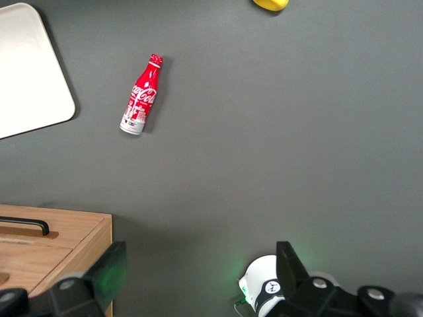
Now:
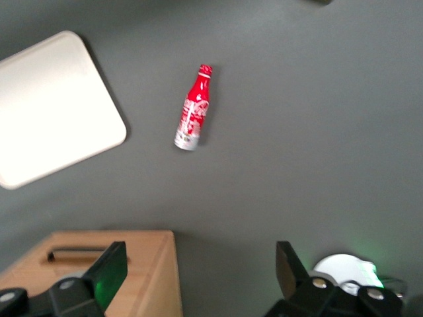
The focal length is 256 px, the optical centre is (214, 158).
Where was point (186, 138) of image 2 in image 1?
[130, 122]
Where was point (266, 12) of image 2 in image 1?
[219, 14]
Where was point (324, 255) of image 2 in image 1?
[260, 254]
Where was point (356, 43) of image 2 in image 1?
[300, 54]
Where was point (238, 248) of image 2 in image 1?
[175, 238]
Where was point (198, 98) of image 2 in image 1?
[146, 85]
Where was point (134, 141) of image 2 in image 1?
[82, 120]
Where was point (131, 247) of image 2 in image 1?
[65, 223]
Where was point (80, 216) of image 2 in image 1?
[20, 189]
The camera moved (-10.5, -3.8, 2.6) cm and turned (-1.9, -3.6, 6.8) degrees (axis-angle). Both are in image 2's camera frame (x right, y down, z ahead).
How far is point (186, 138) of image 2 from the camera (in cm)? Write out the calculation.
In image 1: (130, 122)
Lens distortion: small
Corrected for the turn = (130, 122) rotated by (1.9, 3.6, -6.8) degrees = (143, 123)
Disparity in x = 143 − 186 = -43 px
Pixels from centre = 143 − 214 = -71 px
Depth = (focal length × move right − pixels from centre × move ahead) / disparity = (256 × (-10.5) − (-71) × 2.6) / (-43) = (-2688 − (-184.6)) / (-43) = -2503.4 / (-43) = 58.2 cm
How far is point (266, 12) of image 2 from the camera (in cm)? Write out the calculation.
In image 1: (219, 14)
Lens distortion: small
Corrected for the turn = (219, 14) rotated by (1.9, 3.6, -6.8) degrees = (217, 2)
Disparity in x = 217 − 266 = -49 px
Pixels from centre = 217 − 214 = 3 px
Depth = (focal length × move right − pixels from centre × move ahead) / disparity = (256 × (-10.5) − 3 × 2.6) / (-49) = (-2688 − 7.8) / (-49) = -2695.8 / (-49) = 55.0 cm
